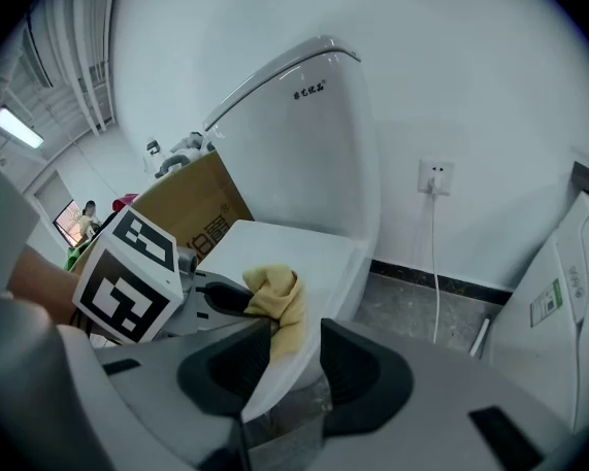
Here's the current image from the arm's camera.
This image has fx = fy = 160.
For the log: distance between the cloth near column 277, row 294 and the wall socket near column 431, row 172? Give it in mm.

429 mm

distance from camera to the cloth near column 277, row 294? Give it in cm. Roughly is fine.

17 cm

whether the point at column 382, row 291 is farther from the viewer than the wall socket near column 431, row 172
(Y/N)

Y

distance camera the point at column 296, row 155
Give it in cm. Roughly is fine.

25 cm

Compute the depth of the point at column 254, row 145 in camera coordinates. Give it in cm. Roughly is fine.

29 cm

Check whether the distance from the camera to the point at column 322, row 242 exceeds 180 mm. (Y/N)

Y

